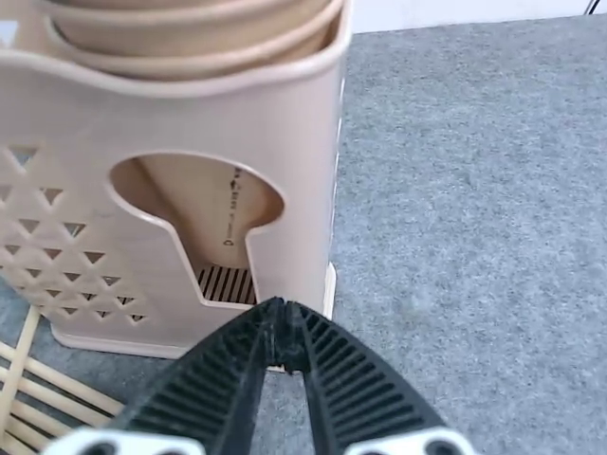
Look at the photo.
- Need the closer of the surface at 181,210 and the surface at 525,377 to the camera.
1: the surface at 181,210
2: the surface at 525,377
- 1
- Need the closer of the surface at 439,296 and the surface at 99,405 to the camera.
1: the surface at 99,405
2: the surface at 439,296
- 1
- Need the closer of the surface at 514,231 and the surface at 403,433 to the camera.
1: the surface at 514,231
2: the surface at 403,433
- 2
- Give me the depth of the surface at 399,253.
1: 2.4 cm
2: 11.5 cm
3: 25.1 cm
4: 5.3 cm
- 3
- Next, the distance between the surface at 525,377 and the surface at 399,253.
1: 19.0 cm
2: 40.6 cm
3: 8.9 cm
- 3
